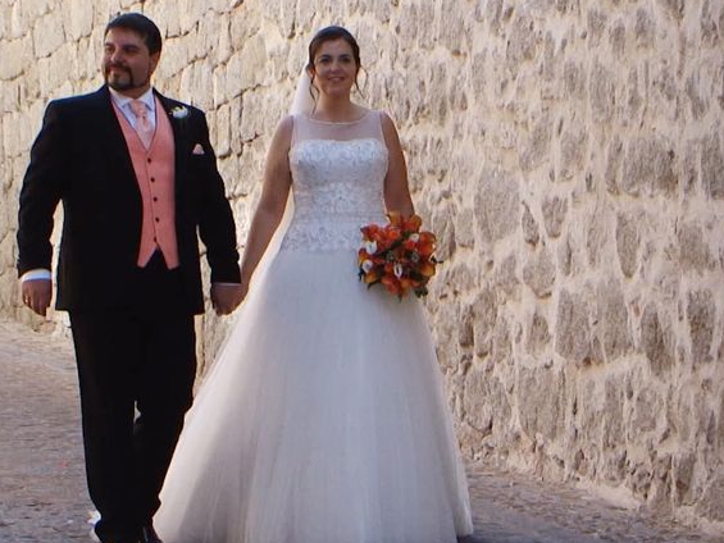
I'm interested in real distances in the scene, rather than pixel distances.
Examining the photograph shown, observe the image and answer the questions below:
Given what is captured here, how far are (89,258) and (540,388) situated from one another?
384 centimetres

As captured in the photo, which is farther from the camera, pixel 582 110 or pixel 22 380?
pixel 22 380

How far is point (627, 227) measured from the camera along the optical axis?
1239 cm

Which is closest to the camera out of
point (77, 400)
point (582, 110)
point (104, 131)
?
point (104, 131)

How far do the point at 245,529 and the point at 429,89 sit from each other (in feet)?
17.5

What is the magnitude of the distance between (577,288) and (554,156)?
62cm

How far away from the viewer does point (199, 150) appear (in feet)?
34.9

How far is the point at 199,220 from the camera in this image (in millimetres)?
10739

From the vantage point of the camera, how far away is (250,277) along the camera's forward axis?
37.4 ft

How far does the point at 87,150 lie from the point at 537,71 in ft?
12.3

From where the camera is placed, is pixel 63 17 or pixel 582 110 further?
pixel 63 17

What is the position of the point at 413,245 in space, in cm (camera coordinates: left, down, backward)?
(-17, -9, -1095)

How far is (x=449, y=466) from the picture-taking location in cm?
1113

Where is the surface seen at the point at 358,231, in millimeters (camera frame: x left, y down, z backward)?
(13, -136, -11192)

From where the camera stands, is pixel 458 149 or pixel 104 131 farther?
pixel 458 149

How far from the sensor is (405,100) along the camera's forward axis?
16.0 m

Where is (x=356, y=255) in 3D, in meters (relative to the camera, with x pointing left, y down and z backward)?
(0.02, -0.05, -11.07)

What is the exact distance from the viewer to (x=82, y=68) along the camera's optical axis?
25564mm

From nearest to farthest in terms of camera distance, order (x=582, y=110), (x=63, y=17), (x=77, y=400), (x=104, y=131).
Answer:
(x=104, y=131)
(x=582, y=110)
(x=77, y=400)
(x=63, y=17)

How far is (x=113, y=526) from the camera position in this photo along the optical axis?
33.1ft

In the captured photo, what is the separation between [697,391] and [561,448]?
1992 mm

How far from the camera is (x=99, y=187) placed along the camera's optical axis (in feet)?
33.8

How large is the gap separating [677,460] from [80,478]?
314 cm
